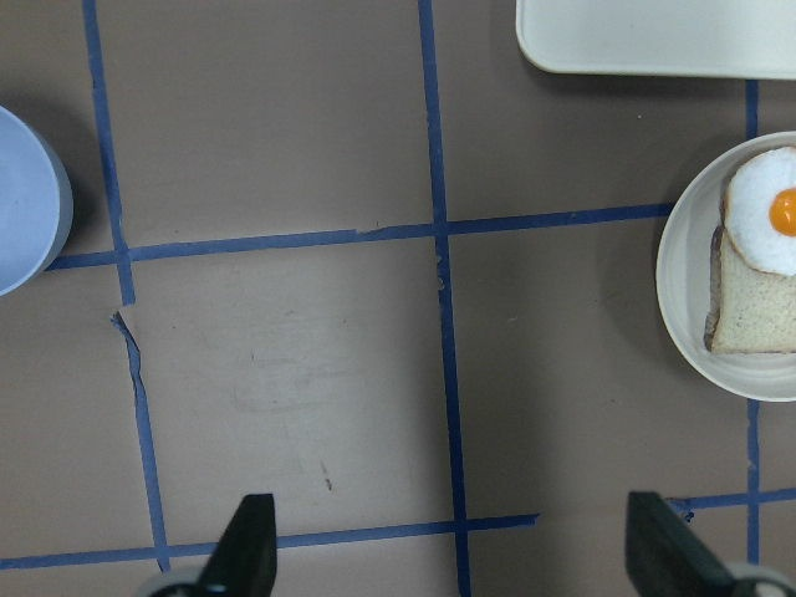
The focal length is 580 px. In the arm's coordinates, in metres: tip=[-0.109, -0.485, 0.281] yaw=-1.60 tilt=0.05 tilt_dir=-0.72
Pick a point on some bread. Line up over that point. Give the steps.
Bread: at (753, 301)
Going straight down, the gripper lands at: (408, 347)
Error right in the image ≈ 0.258 m
Error up in the image ≈ 0.032 m
Image right, in the arm's axes = (cos(yaw), sin(yaw)) = (cos(-1.60), sin(-1.60)) = (-0.029, -1.000)
Image up, in the arm's axes = (-sin(yaw), cos(yaw)) = (1.000, -0.029)
Move = error right * image right + error up * image up = 0.258 * (-0.029, -1.000) + 0.032 * (1.000, -0.029) = (0.025, -0.259) m
Goal = tip + move = (-0.109, -0.485) + (0.025, -0.259) = (-0.084, -0.744) m
Distance to move = sqrt(0.025^2 + (-0.259)^2) = 0.260 m
Lined up to begin with (within 0.02 m)? 0.260 >= 0.02, so no
